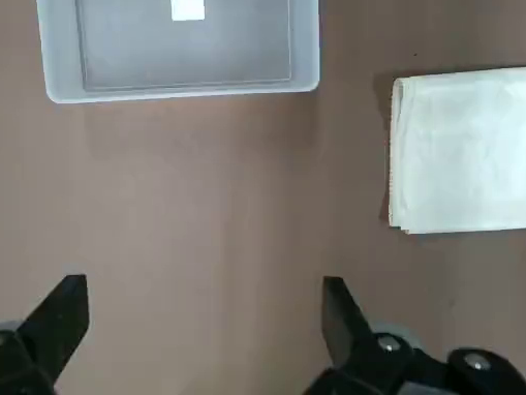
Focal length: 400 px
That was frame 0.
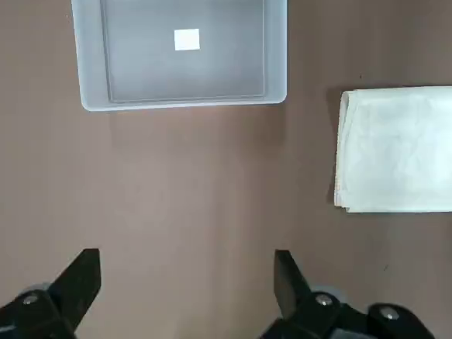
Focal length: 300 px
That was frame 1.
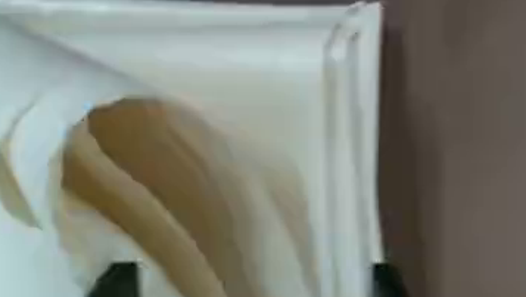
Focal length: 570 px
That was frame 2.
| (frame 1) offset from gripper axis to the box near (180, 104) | 37 millimeters left, 92 millimeters up |
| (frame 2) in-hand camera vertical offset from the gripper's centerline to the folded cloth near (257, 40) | 65 millimeters up |
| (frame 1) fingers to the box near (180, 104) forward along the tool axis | 333 millimeters |
